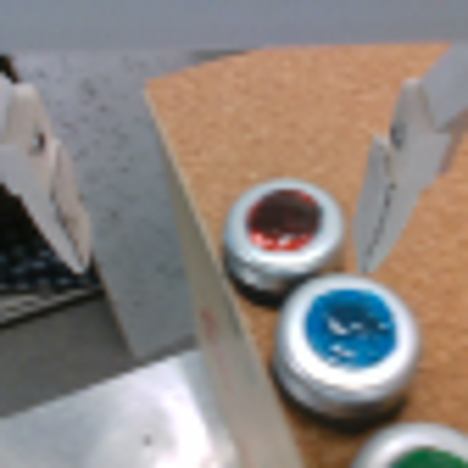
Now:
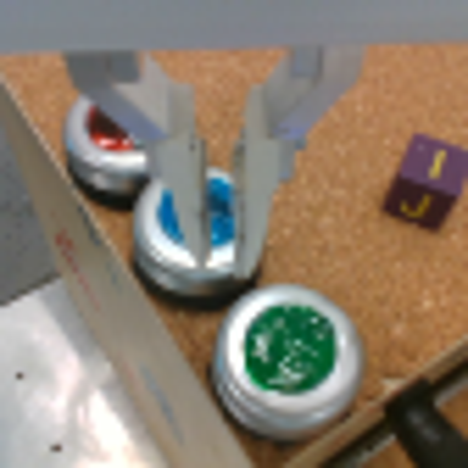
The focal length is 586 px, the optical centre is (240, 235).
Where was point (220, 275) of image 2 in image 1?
[360, 400]
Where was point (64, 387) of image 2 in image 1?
[186, 461]
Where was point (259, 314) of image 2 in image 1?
[400, 455]
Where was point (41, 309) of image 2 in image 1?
[177, 376]
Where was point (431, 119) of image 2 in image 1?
out of view
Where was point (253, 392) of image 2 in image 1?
out of view
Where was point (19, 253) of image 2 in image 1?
[167, 312]
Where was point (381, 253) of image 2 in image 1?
out of view
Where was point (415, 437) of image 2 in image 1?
out of view
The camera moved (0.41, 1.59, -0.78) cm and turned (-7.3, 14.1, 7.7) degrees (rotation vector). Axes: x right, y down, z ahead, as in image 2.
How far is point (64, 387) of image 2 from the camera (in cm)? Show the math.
Same point in image 1: (186, 461)
Lens distortion: small
With the camera's turn undone = (186, 461) rotated by (7.3, -14.1, -7.7) degrees = (67, 402)
Parallax in y = 402 - 387 = 15 px
Pixels from centre = 402 - 235 = 167 px
Depth = (focal length * move down - pixels from centre * move ahead) / parallax = (586 * 1.59 - 167 * (-0.78)) / 15 = (931.74 - (-130.26)) / 15 = 1062 / 15 = 70.8 cm
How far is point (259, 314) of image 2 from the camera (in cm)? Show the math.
Same point in image 1: (400, 455)
Lens distortion: small
With the camera's turn undone = (400, 455) rotated by (7.3, -14.1, -7.7) degrees = (270, 354)
Parallax in y = 354 - 314 = 40 px
Pixels from centre = 354 - 235 = 119 px
Depth = (focal length * move down - pixels from centre * move ahead) / parallax = (586 * 1.59 - 119 * (-0.78)) / 40 = (931.74 - (-92.82)) / 40 = 1024.56 / 40 = 25.6 cm
